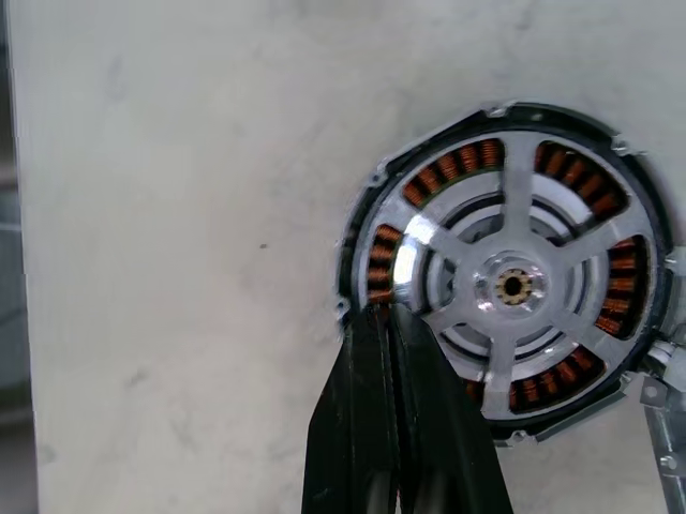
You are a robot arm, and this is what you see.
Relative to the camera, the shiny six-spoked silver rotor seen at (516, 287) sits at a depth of 3.8 inches.
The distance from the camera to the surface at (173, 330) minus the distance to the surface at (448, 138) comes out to 1.4 inches.
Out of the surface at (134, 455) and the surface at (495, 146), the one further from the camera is the surface at (134, 455).
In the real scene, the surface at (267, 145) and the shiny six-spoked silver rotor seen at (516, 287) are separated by 3.2 inches, point to point.
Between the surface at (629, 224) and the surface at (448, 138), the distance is 1.8 inches.
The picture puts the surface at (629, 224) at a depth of 3.7 inches.
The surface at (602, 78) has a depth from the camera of 5.1 inches.
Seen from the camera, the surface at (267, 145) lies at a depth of 5.0 inches.
